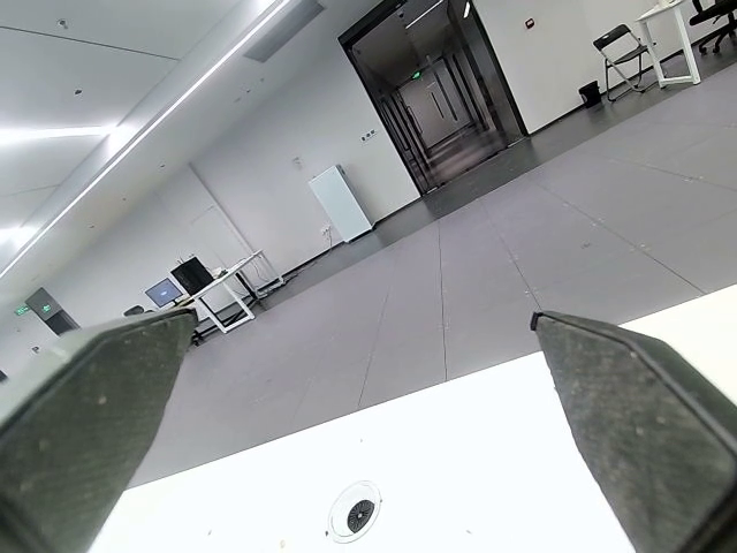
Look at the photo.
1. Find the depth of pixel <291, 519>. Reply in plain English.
Pixel <291, 519> has a depth from the camera of 0.363 m.
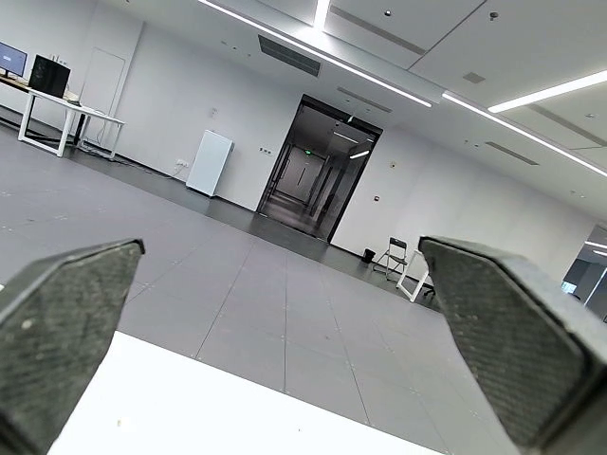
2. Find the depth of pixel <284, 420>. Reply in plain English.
Pixel <284, 420> has a depth from the camera of 0.379 m.
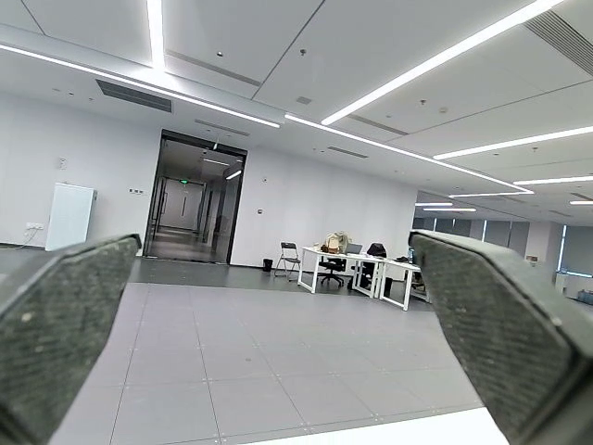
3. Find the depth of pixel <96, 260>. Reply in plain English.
Pixel <96, 260> has a depth from the camera of 0.072 m.
